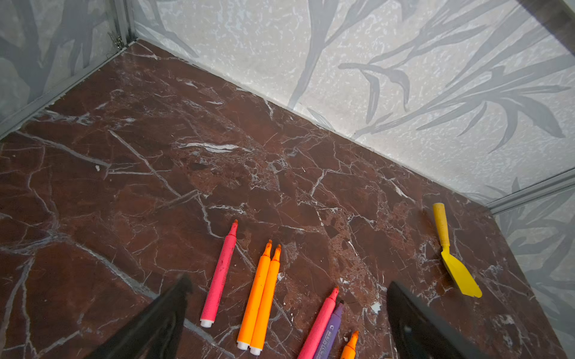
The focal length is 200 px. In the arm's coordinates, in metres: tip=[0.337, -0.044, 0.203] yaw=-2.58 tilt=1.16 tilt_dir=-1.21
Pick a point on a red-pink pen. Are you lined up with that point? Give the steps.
Red-pink pen: at (218, 282)
Where the gripper would land if lowered straight down: (216, 323)
Offset right in the image ≈ -0.007 m
Offset up in the image ≈ 0.038 m
Image right, in the arm's axes = (cos(yaw), sin(yaw)) = (cos(-2.58), sin(-2.58)) = (-0.846, -0.533)
Image up, in the arm's axes = (-sin(yaw), cos(yaw)) = (0.533, -0.846)
Move = offset right * image right + offset up * image up = -0.007 * (-0.846, -0.533) + 0.038 * (0.533, -0.846) = (0.026, -0.028) m
Target = tip + move = (0.337, -0.044) + (0.026, -0.028) = (0.363, -0.072) m
Length of the move = sqrt(0.026^2 + (-0.028)^2) = 0.038 m
Lined up (within 0.02 m)? 0.038 >= 0.02, so no
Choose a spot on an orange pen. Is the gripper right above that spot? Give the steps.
Orange pen: at (248, 323)
Where the gripper would land if lowered straight down: (216, 323)
Offset right in the image ≈ 0.034 m
Offset up in the image ≈ 0.000 m
Image right, in the arm's axes = (cos(yaw), sin(yaw)) = (cos(-2.58), sin(-2.58)) = (-0.846, -0.533)
Image up, in the arm's axes = (-sin(yaw), cos(yaw)) = (0.533, -0.846)
Move = offset right * image right + offset up * image up = 0.034 * (-0.846, -0.533) + 0.000 * (0.533, -0.846) = (-0.029, -0.018) m
Target = tip + move = (0.337, -0.044) + (-0.029, -0.018) = (0.308, -0.062) m
Length of the move = sqrt((-0.029)^2 + (-0.018)^2) = 0.034 m
Lined up (within 0.02 m)? 0.034 >= 0.02, so no
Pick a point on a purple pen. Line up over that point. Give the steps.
Purple pen: at (326, 343)
Where the gripper would land if lowered straight down: (216, 323)
Offset right in the image ≈ 0.139 m
Offset up in the image ≈ -0.019 m
Image right, in the arm's axes = (cos(yaw), sin(yaw)) = (cos(-2.58), sin(-2.58)) = (-0.846, -0.533)
Image up, in the arm's axes = (-sin(yaw), cos(yaw)) = (0.533, -0.846)
Move = offset right * image right + offset up * image up = 0.139 * (-0.846, -0.533) + (-0.019) * (0.533, -0.846) = (-0.128, -0.058) m
Target = tip + move = (0.337, -0.044) + (-0.128, -0.058) = (0.209, -0.102) m
Length of the move = sqrt((-0.128)^2 + (-0.058)^2) = 0.141 m
Already lined up (within 0.02 m)? 0.141 >= 0.02, so no
